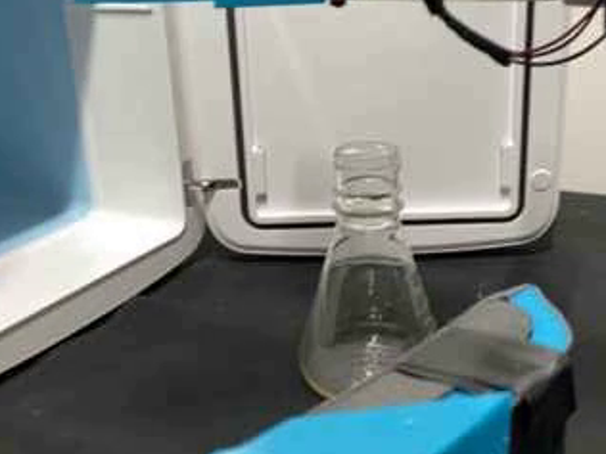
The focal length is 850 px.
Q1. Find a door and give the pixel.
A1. (376, 71)

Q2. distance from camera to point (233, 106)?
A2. About 25.2 in

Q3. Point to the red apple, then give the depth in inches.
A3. I don't see a red apple.

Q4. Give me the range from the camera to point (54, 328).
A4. About 21.5 in

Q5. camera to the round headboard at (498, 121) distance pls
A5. I can't spot any round headboard.

